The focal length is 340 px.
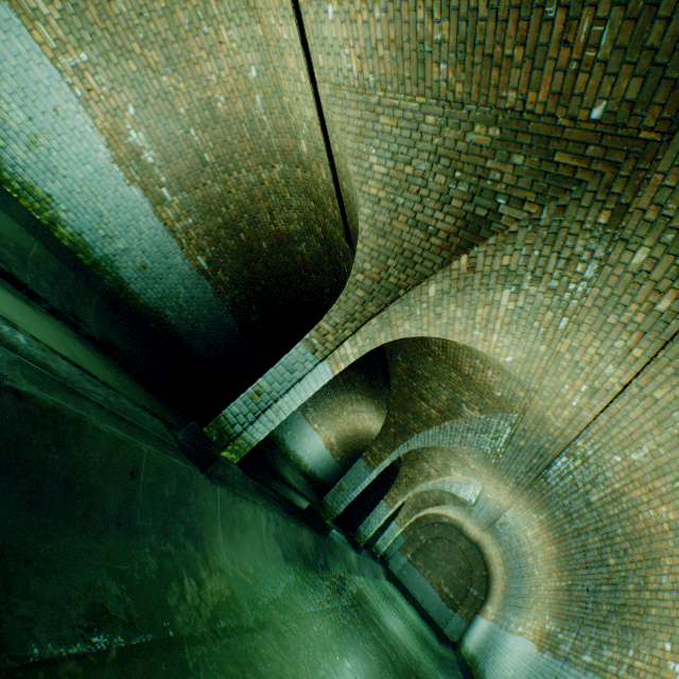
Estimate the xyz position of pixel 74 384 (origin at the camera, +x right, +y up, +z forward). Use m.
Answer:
(-2.05, -0.35, 2.63)

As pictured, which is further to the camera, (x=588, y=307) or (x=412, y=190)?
(x=412, y=190)

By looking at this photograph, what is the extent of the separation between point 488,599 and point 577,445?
1485 centimetres

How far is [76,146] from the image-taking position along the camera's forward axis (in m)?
5.45

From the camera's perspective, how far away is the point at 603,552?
234 inches

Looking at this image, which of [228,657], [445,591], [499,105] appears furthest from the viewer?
[445,591]

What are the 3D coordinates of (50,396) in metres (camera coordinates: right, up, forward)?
(-1.86, -0.37, 2.19)

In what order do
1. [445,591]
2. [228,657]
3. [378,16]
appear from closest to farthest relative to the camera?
[228,657]
[378,16]
[445,591]

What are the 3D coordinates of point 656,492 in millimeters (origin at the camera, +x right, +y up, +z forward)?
(4176, -2021, 4477)

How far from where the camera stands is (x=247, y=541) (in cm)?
404

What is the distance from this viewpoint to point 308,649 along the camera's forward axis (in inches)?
153

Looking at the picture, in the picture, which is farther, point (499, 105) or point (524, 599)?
point (524, 599)

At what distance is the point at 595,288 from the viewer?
3602 mm

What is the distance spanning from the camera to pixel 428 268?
165 inches

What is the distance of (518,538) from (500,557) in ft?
14.0

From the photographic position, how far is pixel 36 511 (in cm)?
181

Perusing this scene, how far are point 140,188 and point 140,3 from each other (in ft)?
8.56

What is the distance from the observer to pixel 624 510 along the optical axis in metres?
5.22

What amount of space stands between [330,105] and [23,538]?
5.49 meters

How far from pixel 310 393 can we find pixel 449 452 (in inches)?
333

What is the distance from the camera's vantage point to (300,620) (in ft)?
14.3

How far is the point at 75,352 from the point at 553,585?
1108 cm

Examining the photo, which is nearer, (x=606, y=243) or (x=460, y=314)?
(x=606, y=243)
